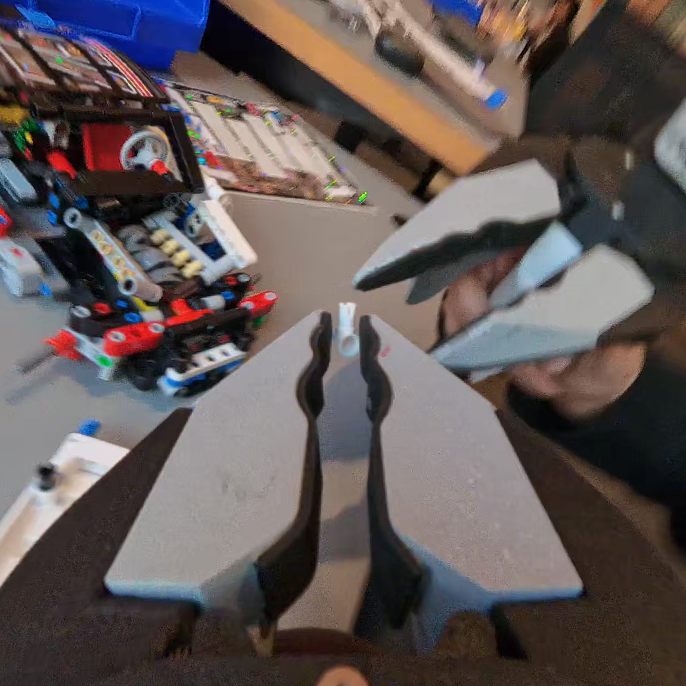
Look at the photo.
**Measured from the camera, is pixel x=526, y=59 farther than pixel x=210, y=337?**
yes

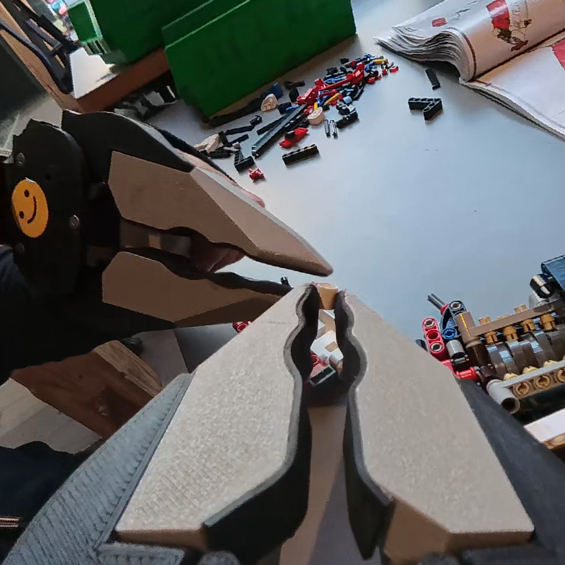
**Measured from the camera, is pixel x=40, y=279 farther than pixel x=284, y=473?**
yes

